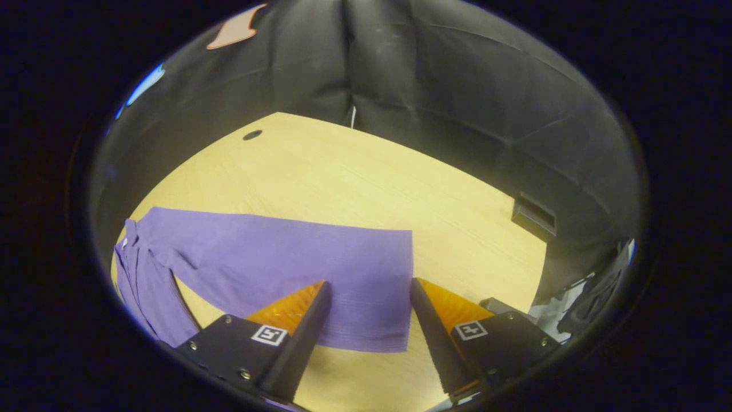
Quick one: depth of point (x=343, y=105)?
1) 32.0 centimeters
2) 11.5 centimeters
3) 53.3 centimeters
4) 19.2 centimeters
3
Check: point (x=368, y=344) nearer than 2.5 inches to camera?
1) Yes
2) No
2
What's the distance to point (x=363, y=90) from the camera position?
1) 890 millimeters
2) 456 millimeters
2
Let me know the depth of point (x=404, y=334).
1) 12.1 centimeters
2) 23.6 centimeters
1
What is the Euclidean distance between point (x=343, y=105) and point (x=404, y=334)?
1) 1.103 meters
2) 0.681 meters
2
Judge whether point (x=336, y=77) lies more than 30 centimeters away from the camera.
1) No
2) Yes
2
